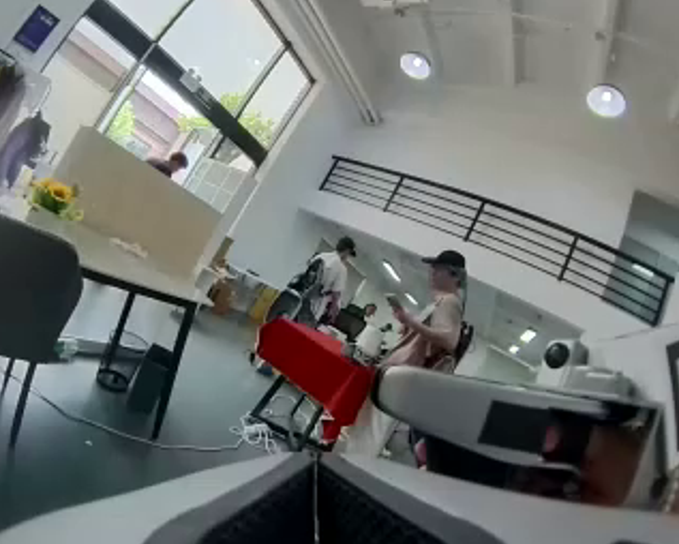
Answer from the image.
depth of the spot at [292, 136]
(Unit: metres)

5.301m.

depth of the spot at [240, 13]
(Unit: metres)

3.908m.

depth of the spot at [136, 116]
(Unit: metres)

3.527m.

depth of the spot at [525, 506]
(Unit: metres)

0.063m.

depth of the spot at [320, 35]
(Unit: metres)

4.549m.

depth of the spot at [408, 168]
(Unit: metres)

5.516m.

